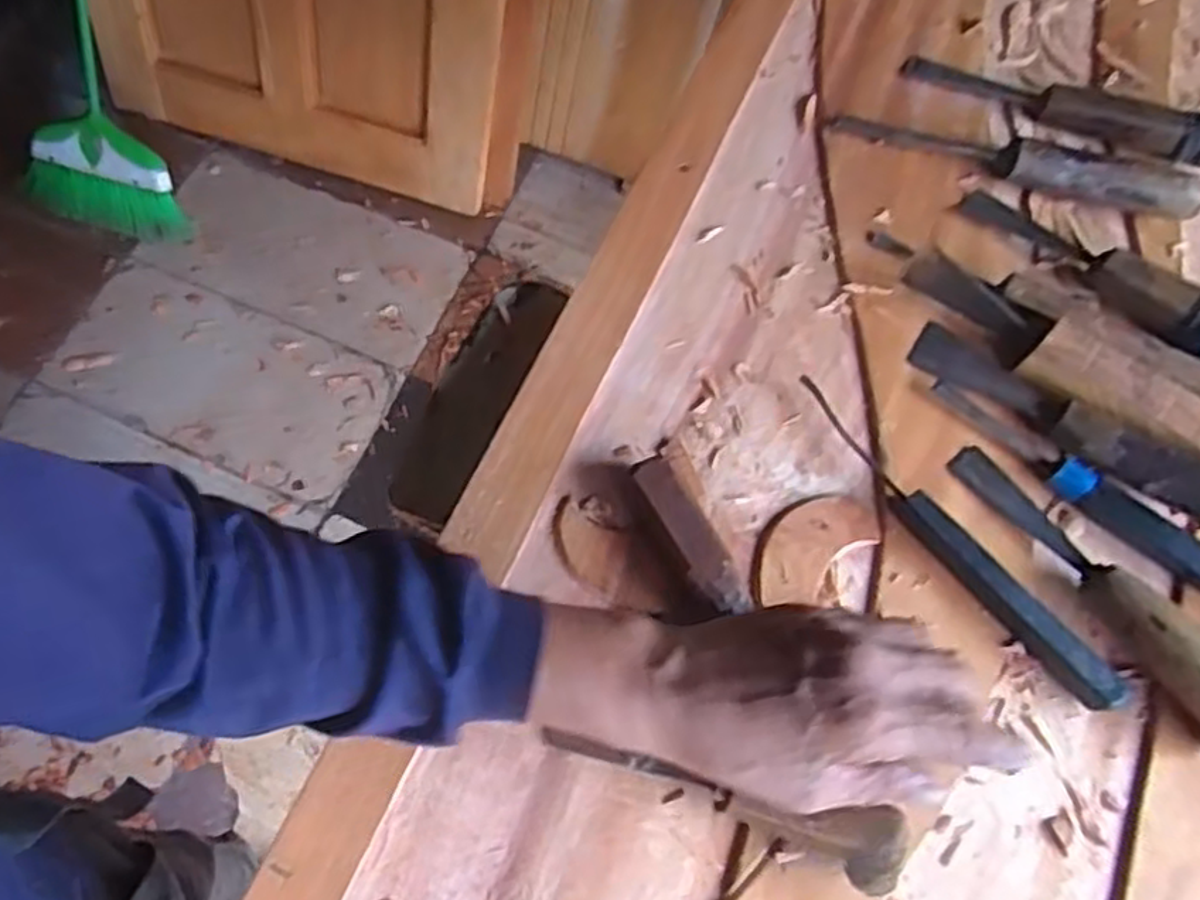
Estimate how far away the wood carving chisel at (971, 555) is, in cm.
51.3
